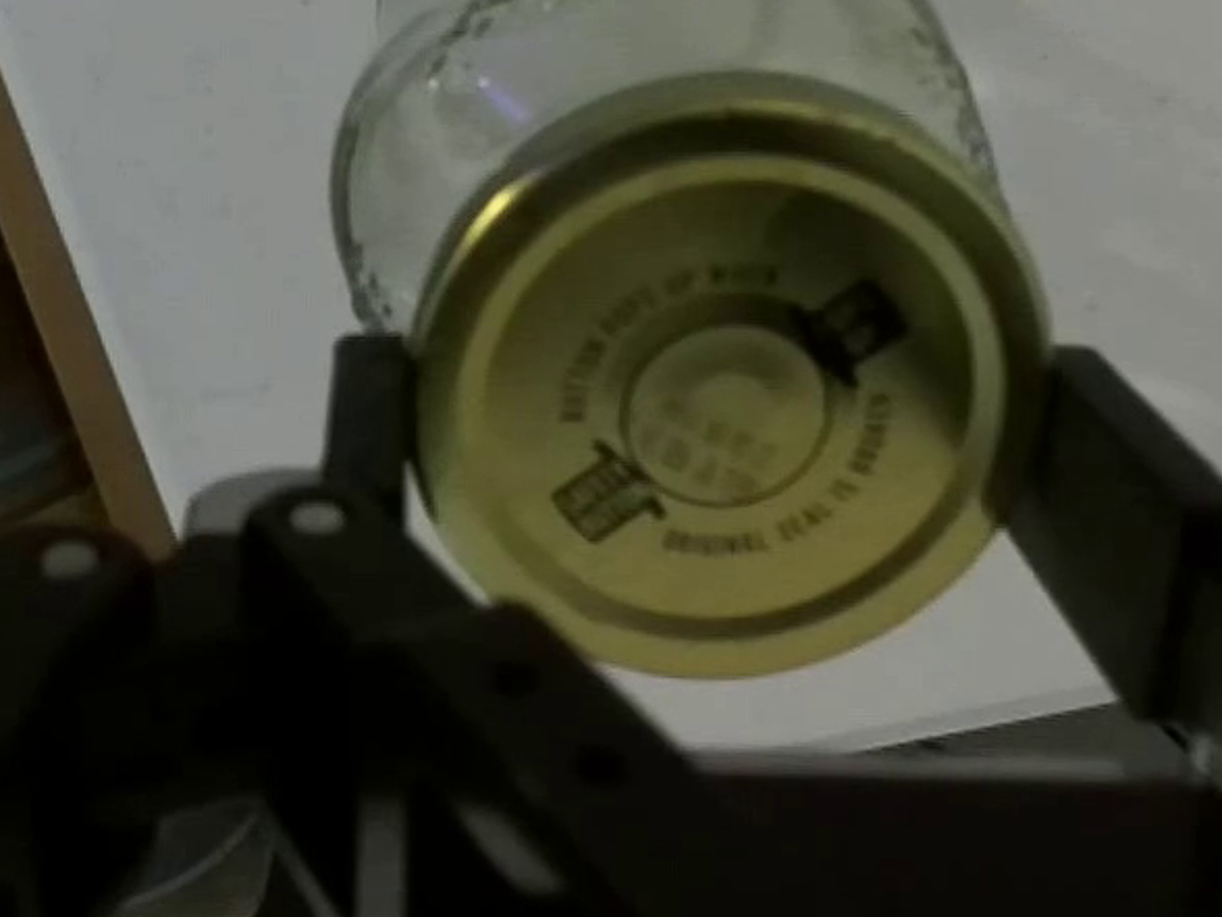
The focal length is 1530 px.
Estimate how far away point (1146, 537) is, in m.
0.137
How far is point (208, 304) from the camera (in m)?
0.340
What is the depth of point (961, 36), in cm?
31.4
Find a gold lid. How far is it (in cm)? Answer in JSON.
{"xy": [730, 333], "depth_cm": 15.6}
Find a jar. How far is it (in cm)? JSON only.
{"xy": [684, 250], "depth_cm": 15.4}
